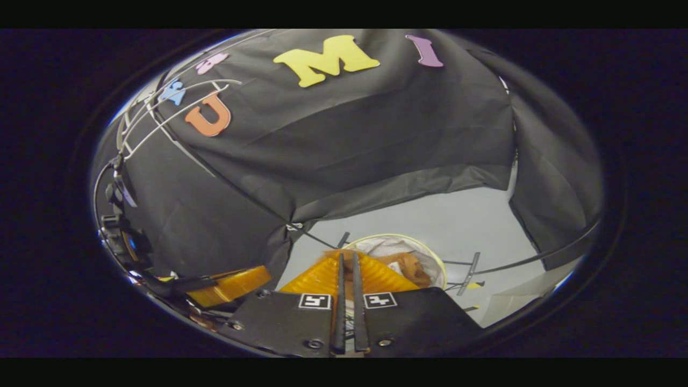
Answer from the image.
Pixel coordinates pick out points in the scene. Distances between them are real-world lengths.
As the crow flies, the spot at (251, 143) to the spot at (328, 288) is 46.6 inches.
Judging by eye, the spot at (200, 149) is 40.0 inches from the camera.
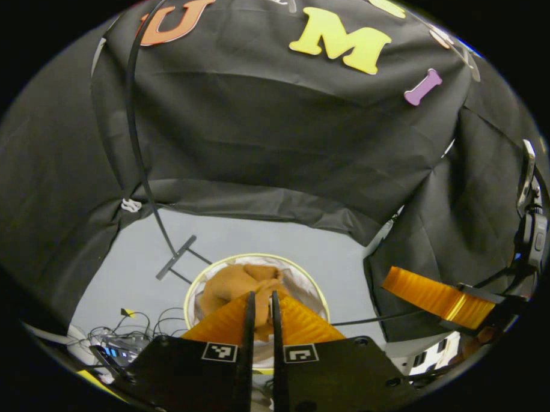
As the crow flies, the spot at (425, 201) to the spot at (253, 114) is 33.9 inches.
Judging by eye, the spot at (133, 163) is 26.1 inches from the camera.
